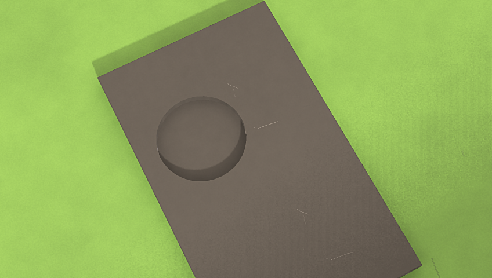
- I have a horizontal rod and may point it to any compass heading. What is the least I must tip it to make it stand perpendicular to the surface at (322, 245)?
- About 90 deg.
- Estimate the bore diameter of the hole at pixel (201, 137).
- About 0.049 meters.
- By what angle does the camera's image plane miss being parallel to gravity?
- About 71 deg.
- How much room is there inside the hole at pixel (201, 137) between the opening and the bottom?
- About 0.005 meters.
